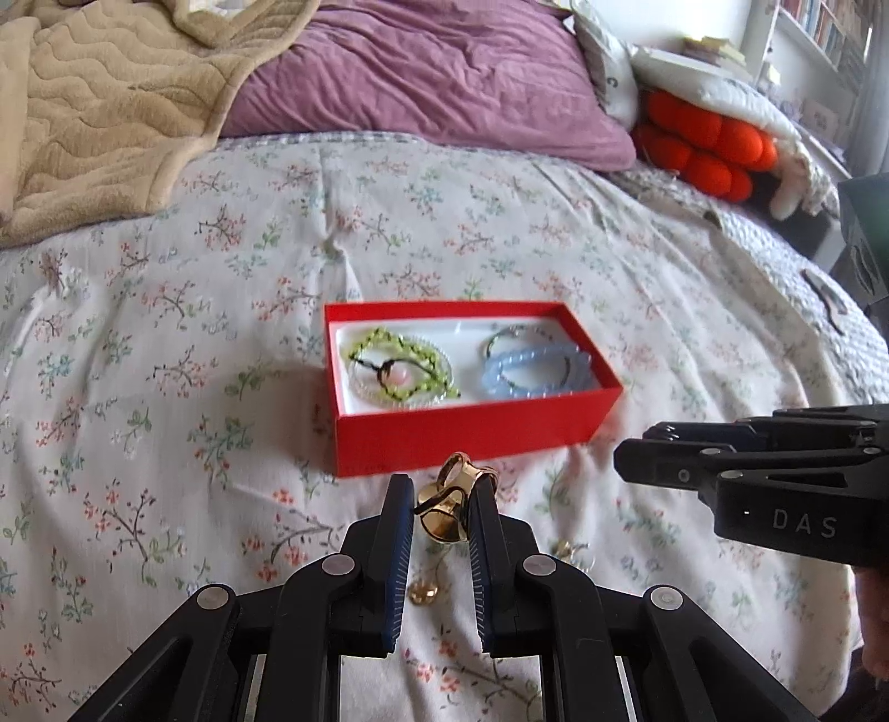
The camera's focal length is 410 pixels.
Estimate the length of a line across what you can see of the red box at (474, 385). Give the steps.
Physical span ≈ 10.8 cm
Opposite edges: (467, 301), (481, 459)
Apparent span = √((481 − 467)² + (459 − 301)²) = 159 px
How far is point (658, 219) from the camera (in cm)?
54.6
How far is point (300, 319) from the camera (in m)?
0.304
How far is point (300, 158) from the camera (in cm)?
43.5
